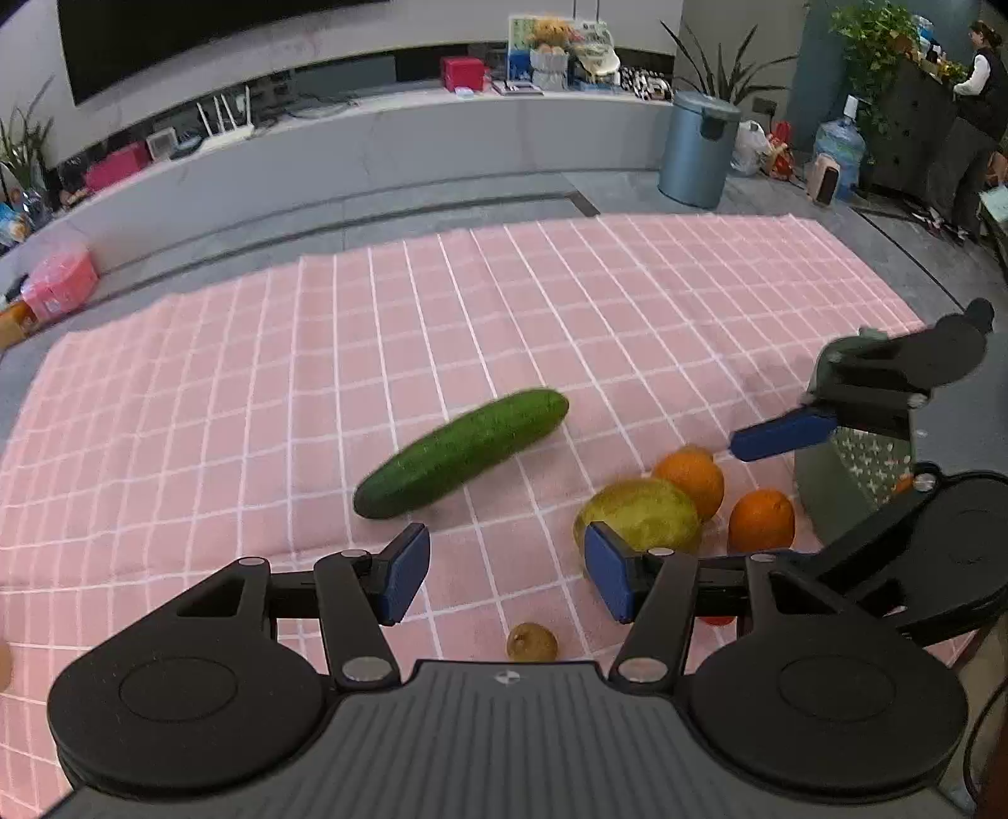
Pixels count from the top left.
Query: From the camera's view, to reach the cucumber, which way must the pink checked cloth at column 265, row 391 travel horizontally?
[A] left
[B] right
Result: B
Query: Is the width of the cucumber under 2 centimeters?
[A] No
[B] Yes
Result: A
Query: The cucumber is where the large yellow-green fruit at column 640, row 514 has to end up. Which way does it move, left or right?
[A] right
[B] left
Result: B
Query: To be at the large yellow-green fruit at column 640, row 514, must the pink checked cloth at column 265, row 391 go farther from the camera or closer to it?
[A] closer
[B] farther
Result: A
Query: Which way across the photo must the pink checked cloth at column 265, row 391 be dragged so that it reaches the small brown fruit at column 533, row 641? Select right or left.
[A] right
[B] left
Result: A
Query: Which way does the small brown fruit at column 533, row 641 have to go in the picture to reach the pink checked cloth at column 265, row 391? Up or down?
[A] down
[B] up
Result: B
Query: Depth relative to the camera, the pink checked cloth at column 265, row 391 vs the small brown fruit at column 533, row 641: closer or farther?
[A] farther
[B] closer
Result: A
